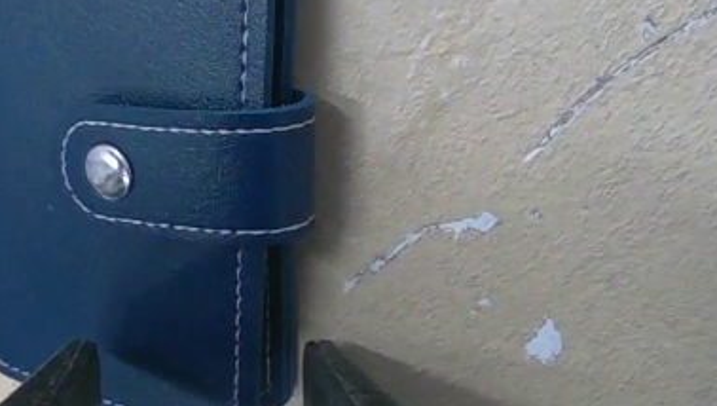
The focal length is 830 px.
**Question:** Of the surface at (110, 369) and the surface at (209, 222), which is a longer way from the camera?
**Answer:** The surface at (110, 369)

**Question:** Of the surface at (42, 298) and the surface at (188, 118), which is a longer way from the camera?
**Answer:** The surface at (42, 298)

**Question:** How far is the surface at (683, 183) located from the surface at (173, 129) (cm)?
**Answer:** Approx. 7.3 centimeters

